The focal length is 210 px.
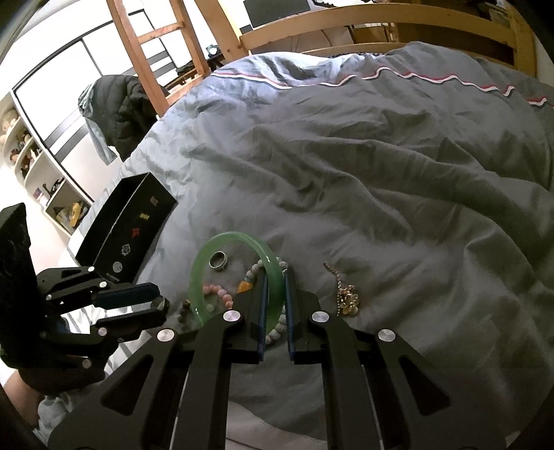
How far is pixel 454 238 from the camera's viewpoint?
122mm

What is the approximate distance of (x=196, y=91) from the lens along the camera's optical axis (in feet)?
1.390

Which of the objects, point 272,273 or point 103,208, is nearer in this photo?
point 272,273

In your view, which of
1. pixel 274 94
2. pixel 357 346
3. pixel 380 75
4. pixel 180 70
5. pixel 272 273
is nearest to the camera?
pixel 357 346

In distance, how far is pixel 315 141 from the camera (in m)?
0.208

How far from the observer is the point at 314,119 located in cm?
25.5

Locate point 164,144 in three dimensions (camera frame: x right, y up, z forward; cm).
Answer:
(-23.9, 16.8, 38.5)

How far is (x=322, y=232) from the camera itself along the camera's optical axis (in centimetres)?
17.9

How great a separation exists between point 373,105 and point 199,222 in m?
0.263

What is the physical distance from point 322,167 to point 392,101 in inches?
5.95

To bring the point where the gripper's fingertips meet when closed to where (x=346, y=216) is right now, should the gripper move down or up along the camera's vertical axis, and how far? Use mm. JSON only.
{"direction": "up", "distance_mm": 43}

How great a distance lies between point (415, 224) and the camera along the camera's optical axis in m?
0.145

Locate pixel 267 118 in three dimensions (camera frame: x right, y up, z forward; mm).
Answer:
(-17, 180, 335)

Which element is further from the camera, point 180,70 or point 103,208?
point 180,70

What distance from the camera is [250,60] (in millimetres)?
438

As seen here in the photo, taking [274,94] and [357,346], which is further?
[274,94]

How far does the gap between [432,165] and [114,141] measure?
5.311 ft

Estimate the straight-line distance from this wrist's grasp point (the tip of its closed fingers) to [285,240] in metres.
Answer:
0.061

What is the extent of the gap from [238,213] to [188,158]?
0.195 meters

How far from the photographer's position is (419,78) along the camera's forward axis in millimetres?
235

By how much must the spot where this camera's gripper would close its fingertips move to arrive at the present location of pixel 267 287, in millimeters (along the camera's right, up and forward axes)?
(-6, 4, -26)

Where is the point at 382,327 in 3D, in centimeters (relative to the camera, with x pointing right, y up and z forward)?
(6.9, -6.9, 11.7)

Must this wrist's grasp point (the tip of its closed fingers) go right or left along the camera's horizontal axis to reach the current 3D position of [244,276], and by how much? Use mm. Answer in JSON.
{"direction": "left", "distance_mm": 31}

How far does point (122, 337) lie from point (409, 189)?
9.79 inches

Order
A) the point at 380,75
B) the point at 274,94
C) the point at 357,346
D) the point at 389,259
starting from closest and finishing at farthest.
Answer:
the point at 357,346 → the point at 389,259 → the point at 380,75 → the point at 274,94

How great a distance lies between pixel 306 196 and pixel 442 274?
14.5 centimetres

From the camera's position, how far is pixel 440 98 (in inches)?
7.82
